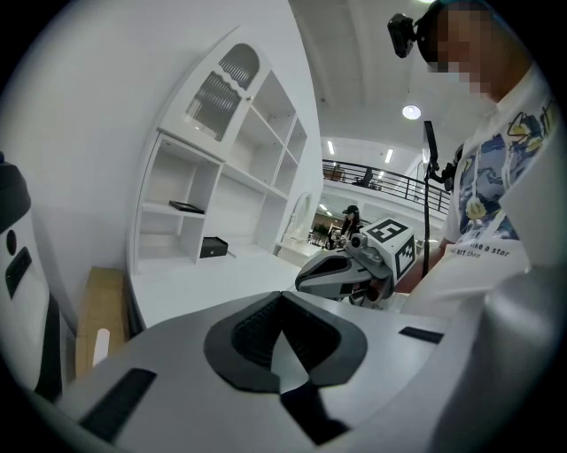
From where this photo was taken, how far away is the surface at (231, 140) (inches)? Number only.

19.1

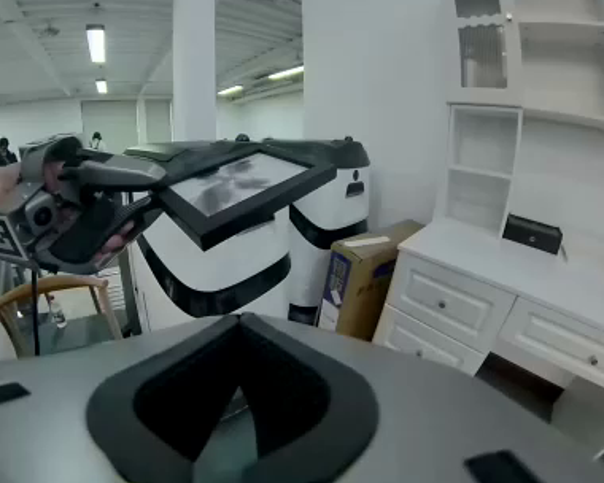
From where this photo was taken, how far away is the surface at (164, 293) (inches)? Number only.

25.2

